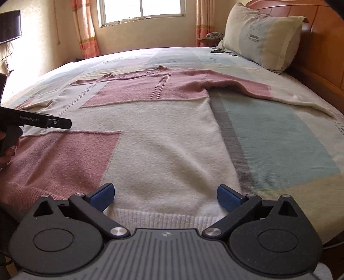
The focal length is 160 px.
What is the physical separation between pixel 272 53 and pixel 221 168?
726mm

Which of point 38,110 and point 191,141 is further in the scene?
point 38,110

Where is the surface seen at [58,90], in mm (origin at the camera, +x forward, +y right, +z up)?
(480, -408, 217)

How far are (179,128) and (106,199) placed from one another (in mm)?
152

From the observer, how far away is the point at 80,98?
1.268 ft

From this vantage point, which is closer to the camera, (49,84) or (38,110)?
(38,110)

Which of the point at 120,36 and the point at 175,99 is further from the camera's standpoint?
the point at 120,36

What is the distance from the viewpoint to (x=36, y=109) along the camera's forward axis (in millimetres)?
385

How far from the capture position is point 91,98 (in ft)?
1.228

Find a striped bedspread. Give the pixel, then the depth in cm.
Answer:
[279,140], 20.5 cm

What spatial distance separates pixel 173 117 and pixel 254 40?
749mm

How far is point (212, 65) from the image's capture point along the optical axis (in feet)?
1.901

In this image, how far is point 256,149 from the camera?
19.5 cm

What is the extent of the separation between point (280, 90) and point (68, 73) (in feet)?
3.454

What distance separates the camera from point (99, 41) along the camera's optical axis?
6.965 ft

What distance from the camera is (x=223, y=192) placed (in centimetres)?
12.1

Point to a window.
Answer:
(140, 11)

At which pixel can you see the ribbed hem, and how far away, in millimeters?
[163,217], 134 millimeters

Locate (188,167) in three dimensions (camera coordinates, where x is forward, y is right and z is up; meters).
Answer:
(0.176, 0.025, -0.021)

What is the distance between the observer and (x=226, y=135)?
22.0 cm
